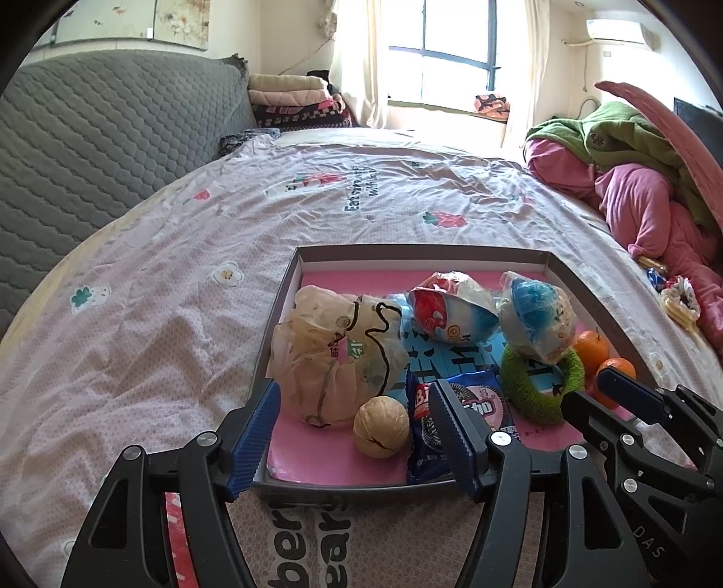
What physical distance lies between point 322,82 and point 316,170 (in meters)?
1.380

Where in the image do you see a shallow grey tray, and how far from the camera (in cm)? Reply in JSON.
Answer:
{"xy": [424, 251], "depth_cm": 28.4}

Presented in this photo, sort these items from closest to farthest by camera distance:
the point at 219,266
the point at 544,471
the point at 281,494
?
1. the point at 544,471
2. the point at 281,494
3. the point at 219,266

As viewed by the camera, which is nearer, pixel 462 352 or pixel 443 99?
pixel 462 352

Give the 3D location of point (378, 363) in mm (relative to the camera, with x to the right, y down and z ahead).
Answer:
(13, 31, 159)

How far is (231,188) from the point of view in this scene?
483 mm

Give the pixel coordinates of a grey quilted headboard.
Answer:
[91, 149]

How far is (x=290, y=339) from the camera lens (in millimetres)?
166

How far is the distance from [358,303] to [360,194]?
13.54 inches

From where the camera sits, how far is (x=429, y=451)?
0.123m

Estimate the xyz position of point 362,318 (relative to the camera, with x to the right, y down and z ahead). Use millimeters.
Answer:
(3, 5, 169)

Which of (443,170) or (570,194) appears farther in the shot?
(570,194)

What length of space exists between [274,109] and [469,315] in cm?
184.3

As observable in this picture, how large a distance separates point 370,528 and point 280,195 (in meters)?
0.478

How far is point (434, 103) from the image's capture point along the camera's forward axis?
2.137 meters

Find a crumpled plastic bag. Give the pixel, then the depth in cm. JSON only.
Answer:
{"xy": [334, 357], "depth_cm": 15.8}

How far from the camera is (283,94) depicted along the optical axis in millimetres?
1308

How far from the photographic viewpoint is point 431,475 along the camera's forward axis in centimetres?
11.7

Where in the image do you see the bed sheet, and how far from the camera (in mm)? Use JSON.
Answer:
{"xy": [180, 316], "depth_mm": 213}

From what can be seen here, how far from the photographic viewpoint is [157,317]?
217mm

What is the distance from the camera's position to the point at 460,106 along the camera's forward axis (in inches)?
84.86

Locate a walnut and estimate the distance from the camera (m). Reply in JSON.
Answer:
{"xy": [382, 428], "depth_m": 0.128}
